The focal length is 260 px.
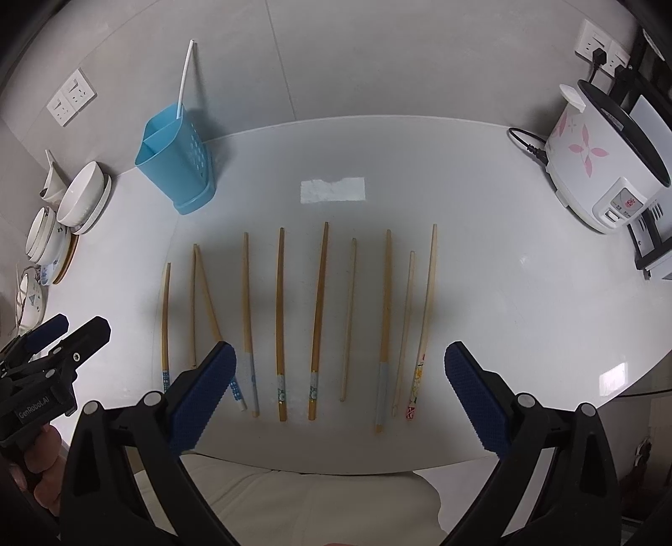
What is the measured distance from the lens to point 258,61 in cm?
29.2

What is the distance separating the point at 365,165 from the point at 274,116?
0.21 m

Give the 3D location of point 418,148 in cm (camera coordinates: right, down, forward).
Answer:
(12.5, -20.9, 37.9)

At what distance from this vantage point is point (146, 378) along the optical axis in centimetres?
27.3

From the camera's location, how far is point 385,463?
22.4cm

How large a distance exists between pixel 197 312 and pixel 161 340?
0.255 feet

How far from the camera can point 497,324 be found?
270mm

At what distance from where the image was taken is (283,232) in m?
0.34

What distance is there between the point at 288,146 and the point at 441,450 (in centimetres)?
49.6

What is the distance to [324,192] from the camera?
35.6cm

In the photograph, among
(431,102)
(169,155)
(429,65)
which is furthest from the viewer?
(431,102)

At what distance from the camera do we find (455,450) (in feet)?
0.72

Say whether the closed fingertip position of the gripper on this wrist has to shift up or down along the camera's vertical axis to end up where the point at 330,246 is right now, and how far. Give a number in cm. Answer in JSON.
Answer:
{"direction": "up", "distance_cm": 7.1}

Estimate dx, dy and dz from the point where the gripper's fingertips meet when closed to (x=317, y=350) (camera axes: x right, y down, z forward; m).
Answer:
(-0.028, 0.047, 0.148)

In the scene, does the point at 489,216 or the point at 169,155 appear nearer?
the point at 169,155

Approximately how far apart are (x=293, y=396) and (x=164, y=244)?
1.038ft

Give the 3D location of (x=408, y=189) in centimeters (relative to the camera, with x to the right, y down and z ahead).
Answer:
(9.5, -12.2, 34.8)

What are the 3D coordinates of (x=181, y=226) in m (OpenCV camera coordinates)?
(-0.264, -0.079, 0.361)

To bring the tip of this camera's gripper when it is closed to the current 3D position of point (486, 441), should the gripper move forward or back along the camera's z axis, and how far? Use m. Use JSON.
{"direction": "back", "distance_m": 0.066}

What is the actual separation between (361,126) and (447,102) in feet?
0.57

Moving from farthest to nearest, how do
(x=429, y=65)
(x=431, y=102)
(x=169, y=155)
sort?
1. (x=431, y=102)
2. (x=429, y=65)
3. (x=169, y=155)

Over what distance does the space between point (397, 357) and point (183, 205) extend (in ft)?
1.27

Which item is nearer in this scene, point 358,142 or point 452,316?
point 452,316

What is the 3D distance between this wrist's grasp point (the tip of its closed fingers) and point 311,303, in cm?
17.3

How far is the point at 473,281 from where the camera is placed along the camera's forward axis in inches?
11.52

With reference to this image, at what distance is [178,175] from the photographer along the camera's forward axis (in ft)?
0.98

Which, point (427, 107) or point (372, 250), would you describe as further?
point (427, 107)
